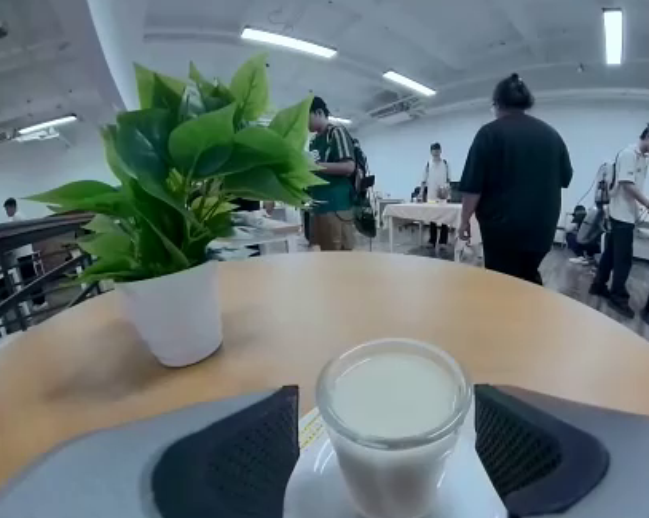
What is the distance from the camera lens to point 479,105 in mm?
3681

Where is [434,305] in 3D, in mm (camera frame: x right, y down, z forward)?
(152, 66, 309)

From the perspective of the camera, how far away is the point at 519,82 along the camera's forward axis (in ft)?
2.30

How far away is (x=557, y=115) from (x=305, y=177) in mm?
5148

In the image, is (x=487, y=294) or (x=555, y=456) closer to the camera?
(x=555, y=456)

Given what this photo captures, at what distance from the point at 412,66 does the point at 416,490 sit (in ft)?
17.88

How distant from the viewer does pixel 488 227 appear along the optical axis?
0.89m

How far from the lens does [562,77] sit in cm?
211.8

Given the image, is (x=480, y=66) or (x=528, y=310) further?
(x=480, y=66)

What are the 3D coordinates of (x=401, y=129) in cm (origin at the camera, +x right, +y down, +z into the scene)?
(169.3, -314.8, 522.3)

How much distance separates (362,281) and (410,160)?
561.0 centimetres

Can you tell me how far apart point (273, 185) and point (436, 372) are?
19.2 centimetres

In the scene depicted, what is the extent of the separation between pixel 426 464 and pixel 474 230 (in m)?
3.15

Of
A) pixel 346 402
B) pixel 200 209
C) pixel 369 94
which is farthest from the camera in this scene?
pixel 369 94

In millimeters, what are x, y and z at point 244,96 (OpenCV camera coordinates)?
(-83, -154, 214)

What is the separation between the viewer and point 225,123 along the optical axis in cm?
17.6

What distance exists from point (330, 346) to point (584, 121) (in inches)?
204.20

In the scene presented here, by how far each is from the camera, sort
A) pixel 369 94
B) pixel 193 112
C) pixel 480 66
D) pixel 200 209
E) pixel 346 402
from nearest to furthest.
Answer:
pixel 346 402
pixel 193 112
pixel 200 209
pixel 480 66
pixel 369 94

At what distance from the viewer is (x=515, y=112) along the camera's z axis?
741mm

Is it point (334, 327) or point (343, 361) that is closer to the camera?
point (343, 361)

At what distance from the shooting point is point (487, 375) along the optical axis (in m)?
0.16

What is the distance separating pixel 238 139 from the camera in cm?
20.0

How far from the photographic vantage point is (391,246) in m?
3.45
